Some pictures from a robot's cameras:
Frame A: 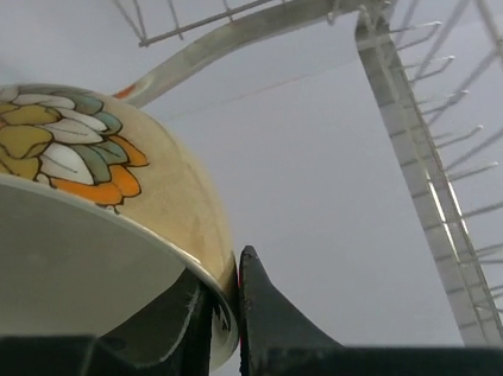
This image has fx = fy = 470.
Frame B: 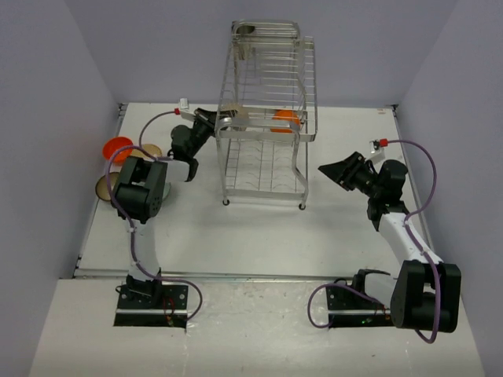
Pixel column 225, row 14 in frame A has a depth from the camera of 0.345 m.
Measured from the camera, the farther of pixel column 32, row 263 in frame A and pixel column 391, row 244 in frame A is pixel column 391, row 244 in frame A.
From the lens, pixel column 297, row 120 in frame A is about 0.823 m away.
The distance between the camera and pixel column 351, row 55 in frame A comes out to 0.789 m.
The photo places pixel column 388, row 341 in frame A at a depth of 0.767 m.
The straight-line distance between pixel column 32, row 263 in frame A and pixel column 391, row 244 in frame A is 0.694 m.
